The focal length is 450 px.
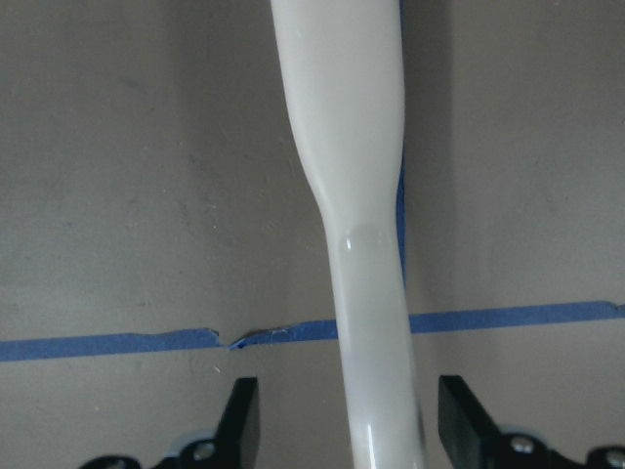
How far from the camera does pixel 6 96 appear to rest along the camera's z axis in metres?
0.184

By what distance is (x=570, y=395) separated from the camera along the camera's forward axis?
0.228m

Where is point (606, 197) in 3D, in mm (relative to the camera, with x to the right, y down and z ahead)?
(132, -15, 206)

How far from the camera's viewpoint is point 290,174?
0.645 feet

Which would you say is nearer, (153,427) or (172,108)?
(172,108)

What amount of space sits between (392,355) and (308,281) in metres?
0.075

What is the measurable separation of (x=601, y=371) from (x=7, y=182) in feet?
0.959

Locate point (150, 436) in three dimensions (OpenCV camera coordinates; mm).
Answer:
(-82, 101, 222)

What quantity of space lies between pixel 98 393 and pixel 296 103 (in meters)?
0.171

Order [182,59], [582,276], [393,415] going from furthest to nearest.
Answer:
[582,276] > [182,59] > [393,415]

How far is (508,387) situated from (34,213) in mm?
236

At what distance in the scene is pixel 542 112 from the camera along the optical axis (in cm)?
19.6

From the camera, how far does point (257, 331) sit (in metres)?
0.212

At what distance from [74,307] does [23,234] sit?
3.9cm

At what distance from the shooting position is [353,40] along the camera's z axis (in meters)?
0.134

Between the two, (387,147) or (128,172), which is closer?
(387,147)

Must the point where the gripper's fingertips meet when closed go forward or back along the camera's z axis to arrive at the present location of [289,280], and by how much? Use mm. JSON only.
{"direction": "forward", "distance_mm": 48}

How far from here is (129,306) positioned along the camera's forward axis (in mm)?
207

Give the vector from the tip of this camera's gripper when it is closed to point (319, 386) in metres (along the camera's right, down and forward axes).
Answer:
(-0.010, 0.015, 0.061)

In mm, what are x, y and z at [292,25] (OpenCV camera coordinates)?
(-8, -61, 133)

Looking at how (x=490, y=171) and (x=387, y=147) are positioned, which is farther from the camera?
(x=490, y=171)

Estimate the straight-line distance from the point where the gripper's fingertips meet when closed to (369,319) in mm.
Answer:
38

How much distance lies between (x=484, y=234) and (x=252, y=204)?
106 mm

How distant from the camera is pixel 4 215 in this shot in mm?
195

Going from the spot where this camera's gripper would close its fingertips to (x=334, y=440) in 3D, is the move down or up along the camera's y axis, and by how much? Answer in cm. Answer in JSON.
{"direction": "down", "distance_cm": 4.5}

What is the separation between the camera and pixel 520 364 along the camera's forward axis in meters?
0.223

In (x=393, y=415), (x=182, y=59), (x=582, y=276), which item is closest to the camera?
(x=393, y=415)
